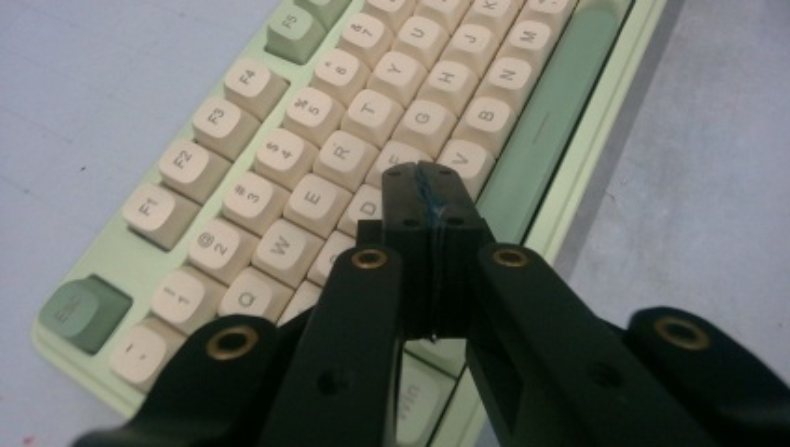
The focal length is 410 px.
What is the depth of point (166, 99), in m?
0.20
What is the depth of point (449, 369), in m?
0.11
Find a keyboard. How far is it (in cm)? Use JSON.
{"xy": [308, 120], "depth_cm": 14.0}
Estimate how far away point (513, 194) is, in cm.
12.6
